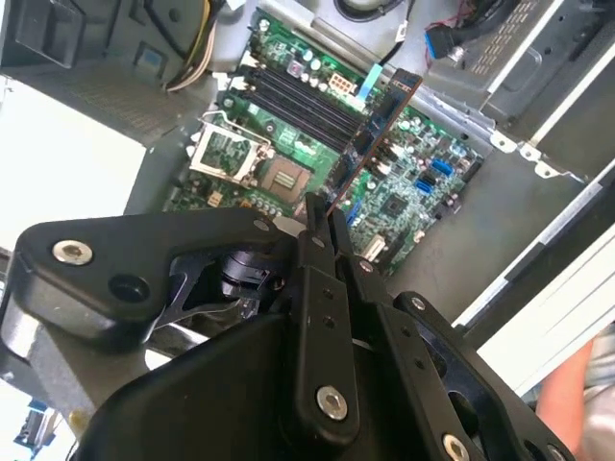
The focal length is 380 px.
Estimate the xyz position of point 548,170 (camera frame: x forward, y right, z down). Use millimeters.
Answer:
(224, 144, -35)

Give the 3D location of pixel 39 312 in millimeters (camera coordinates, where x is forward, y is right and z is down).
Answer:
(66, -47, 14)

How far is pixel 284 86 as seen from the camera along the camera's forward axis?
0.334m

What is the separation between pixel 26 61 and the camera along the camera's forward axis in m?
0.214

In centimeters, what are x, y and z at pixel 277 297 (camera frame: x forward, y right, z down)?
(11.2, -0.9, 2.0)

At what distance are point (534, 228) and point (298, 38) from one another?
242 millimetres

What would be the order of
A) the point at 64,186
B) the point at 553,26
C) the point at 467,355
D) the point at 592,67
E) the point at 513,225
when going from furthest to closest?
the point at 553,26
the point at 513,225
the point at 64,186
the point at 592,67
the point at 467,355

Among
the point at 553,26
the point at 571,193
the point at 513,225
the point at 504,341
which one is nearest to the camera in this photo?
the point at 571,193

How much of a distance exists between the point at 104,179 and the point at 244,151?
0.157 m

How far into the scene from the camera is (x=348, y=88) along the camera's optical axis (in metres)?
0.329

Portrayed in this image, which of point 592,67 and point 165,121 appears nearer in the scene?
point 592,67

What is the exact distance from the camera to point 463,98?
24.8cm

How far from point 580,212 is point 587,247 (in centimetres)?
2.3

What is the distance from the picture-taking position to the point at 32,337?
0.067 meters

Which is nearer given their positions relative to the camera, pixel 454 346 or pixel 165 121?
pixel 454 346

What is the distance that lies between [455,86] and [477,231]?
130 millimetres

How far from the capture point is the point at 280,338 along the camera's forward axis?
82 millimetres

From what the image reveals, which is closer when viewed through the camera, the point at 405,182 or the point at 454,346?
the point at 454,346

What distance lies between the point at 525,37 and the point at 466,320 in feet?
0.588

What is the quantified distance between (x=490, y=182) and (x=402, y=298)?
0.909 ft

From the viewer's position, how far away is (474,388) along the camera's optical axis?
92mm

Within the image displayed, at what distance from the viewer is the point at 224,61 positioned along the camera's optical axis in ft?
1.113

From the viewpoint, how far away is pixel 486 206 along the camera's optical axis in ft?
1.102
